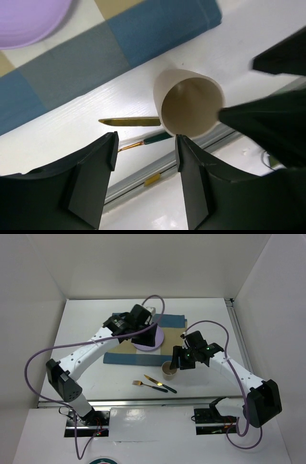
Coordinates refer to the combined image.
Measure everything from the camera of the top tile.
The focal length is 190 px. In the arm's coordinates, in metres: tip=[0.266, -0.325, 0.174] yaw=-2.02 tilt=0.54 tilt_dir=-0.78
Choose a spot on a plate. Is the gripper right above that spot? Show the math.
Plate: at (29, 16)
Where the gripper would land: (130, 90)
Gap right in the image ≈ -0.124 m
Gap up in the image ≈ 0.101 m
Image right, in the arm's axes = (cos(yaw), sin(yaw)) = (cos(-2.02), sin(-2.02)) = (-0.434, -0.901)
Image up, in the arm's axes = (-sin(yaw), cos(yaw)) = (0.901, -0.434)
Move = gap right × image right + gap up × image up = -0.124 × (-0.434, -0.901) + 0.101 × (0.901, -0.434) = (0.145, 0.068) m
New position = tip + move = (0.266, -0.325) + (0.145, 0.068) = (0.411, -0.257) m
Length of the move = √(0.145² + 0.068²) = 0.160 m
Lined up (within 0.02 m)? 0.160 ≥ 0.02, so no
